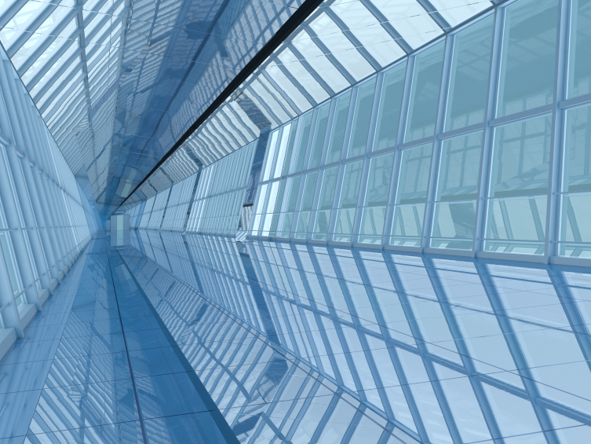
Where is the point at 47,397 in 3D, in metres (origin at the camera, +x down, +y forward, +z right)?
(0.96, 4.28, -1.43)

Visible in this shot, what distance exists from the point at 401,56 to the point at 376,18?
5.84 meters

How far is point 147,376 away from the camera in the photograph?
4672 mm

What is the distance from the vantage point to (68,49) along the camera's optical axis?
12.4m

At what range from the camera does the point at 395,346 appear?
16.8ft

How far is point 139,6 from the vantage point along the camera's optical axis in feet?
30.6

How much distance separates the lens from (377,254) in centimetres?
1457

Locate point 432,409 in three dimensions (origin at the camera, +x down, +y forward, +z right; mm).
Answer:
(819, 3598, 633)

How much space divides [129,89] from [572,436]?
1400 cm

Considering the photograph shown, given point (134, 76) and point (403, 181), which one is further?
point (403, 181)

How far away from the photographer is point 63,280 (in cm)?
1286

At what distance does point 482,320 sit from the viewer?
19.6ft

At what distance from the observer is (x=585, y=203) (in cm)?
4284

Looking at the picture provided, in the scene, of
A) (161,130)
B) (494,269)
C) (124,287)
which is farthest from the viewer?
(161,130)

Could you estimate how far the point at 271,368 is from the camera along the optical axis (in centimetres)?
469

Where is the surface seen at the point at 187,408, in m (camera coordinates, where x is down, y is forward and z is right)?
(0.90, 3.87, -0.56)

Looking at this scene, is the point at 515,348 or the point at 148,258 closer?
the point at 515,348

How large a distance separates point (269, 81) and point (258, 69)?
1.98 meters

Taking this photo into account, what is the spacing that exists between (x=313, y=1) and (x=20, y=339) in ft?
17.6

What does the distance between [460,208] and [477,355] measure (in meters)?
33.6

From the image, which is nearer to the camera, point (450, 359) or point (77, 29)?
point (450, 359)

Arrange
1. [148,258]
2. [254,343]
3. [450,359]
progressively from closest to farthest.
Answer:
[450,359] → [254,343] → [148,258]

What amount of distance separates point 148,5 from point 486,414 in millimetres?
7540
